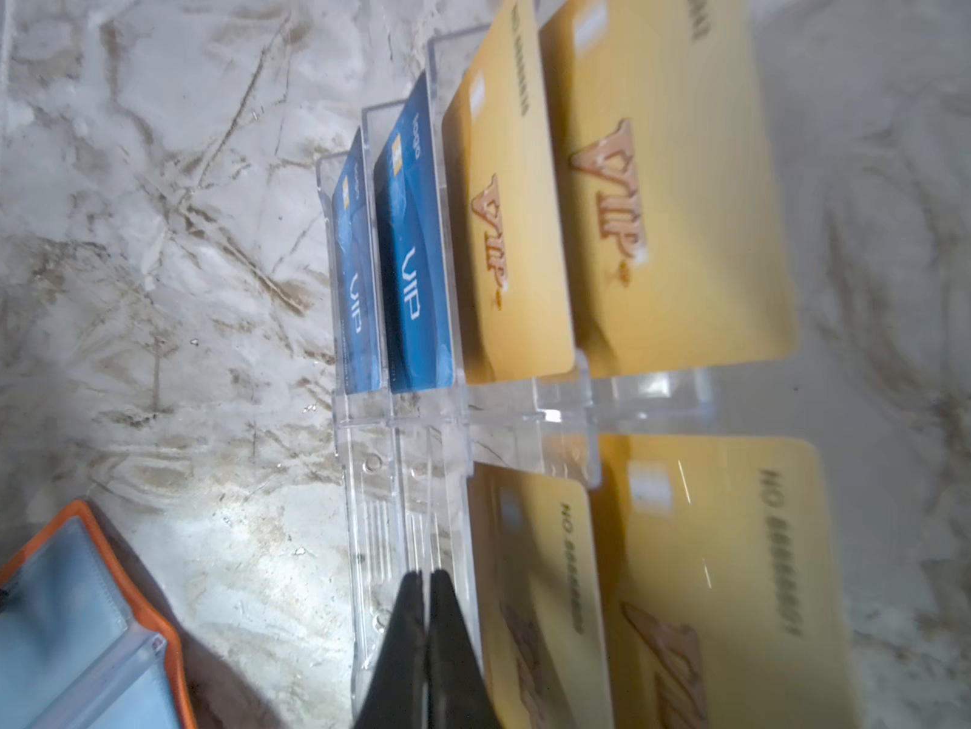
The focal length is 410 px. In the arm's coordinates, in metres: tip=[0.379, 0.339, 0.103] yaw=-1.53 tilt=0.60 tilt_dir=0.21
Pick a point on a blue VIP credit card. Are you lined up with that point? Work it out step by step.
Blue VIP credit card: pixel (408, 236)
Where the gripper would land if lowered vertically: (446, 512)
Gap right in the image ≈ -0.008 m
Gap up in the image ≈ 0.094 m
Image right, in the arm's axes = (cos(yaw), sin(yaw)) = (cos(-1.53), sin(-1.53)) = (0.041, -0.999)
Image up, in the arm's axes = (-sin(yaw), cos(yaw)) = (0.999, 0.041)
Move = gap right × image right + gap up × image up = -0.008 × (0.041, -0.999) + 0.094 × (0.999, 0.041) = (0.094, 0.012) m
Goal = tip + move = (0.379, 0.339) + (0.094, 0.012) = (0.473, 0.351) m
Length of the move = √(0.094² + 0.012²) = 0.095 m
Lined up (within 0.02 m)? 0.095 ≥ 0.02, so no
